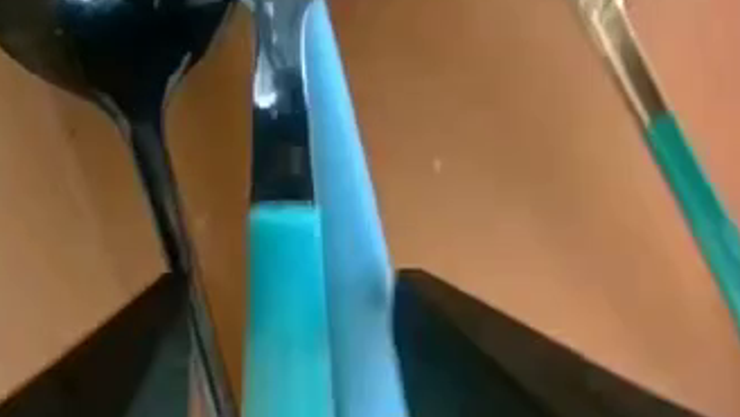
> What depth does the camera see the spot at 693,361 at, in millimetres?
144 mm
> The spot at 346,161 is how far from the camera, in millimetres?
106 mm
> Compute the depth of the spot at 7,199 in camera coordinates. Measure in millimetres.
122 mm
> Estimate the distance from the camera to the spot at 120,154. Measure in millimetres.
122 mm
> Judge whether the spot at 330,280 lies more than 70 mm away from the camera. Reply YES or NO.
YES
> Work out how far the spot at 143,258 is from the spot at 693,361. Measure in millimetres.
100 mm
